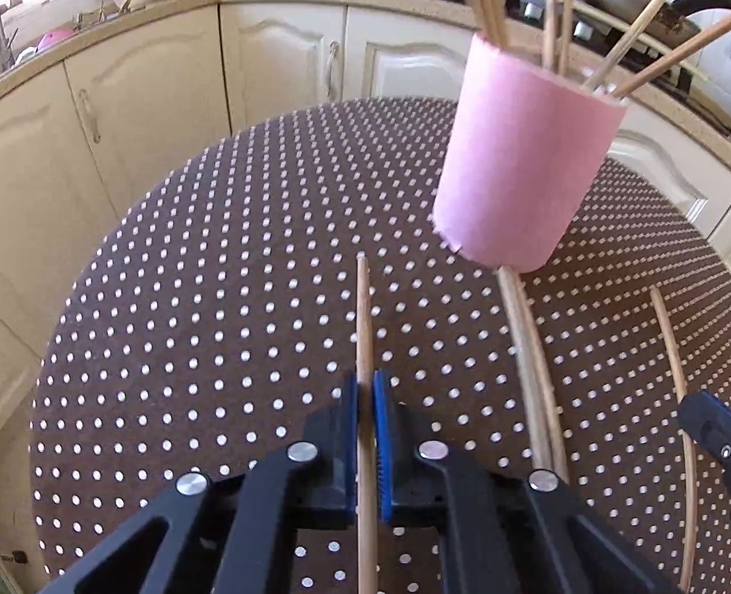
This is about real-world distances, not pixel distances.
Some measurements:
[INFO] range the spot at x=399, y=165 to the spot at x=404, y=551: 23.2cm
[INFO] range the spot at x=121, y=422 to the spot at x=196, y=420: 3.7cm
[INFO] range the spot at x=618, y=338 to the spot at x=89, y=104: 94.1cm
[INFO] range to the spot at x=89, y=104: 51.7cm
